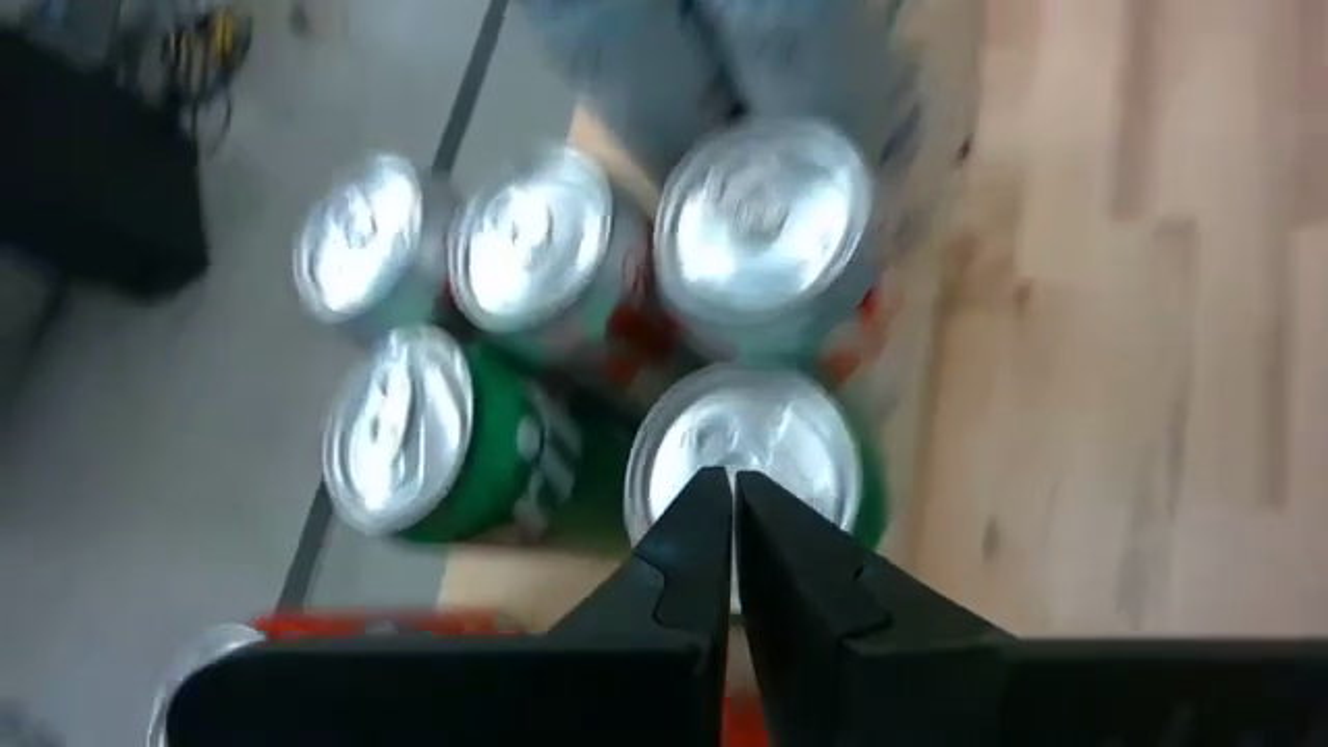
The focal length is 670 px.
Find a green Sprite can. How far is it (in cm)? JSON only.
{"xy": [449, 436], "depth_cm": 17.7}
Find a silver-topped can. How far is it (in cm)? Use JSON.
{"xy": [550, 239], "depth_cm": 19.0}
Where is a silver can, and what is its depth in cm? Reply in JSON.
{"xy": [370, 241], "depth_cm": 21.5}
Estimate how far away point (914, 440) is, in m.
0.391
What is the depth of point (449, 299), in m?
0.217
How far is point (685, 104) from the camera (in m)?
0.206
